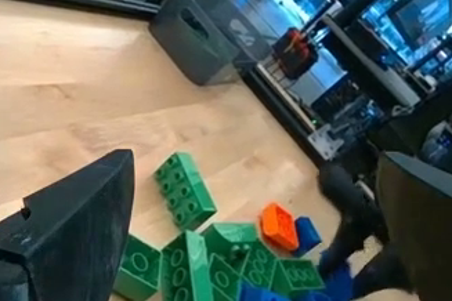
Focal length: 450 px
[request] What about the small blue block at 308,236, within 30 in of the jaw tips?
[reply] yes
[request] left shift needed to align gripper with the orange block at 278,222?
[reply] no
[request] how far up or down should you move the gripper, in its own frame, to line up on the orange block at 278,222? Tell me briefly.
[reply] Moving 9.2 in down aligns it.
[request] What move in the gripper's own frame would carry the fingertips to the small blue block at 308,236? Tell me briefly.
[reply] Move 3.7 in right, 10.0 in down and 12.3 in forward.
